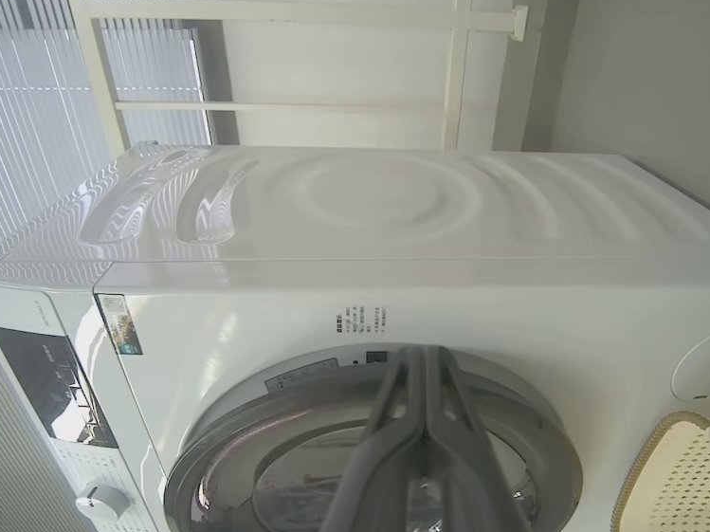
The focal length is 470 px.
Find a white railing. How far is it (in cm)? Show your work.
Position in the image: (461, 20)
Edges: (81, 49), (466, 49)
Apparent size = 466 - 81 = 385 px
Real size ~ 90.7 cm
Depth = focal length * real size / apparent size = 470 * 90.7 / 385 = 110.7 cm
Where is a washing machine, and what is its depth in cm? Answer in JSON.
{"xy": [204, 302], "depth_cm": 41.0}
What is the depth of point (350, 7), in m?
1.10
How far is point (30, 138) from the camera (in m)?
1.25
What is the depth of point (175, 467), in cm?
46.2
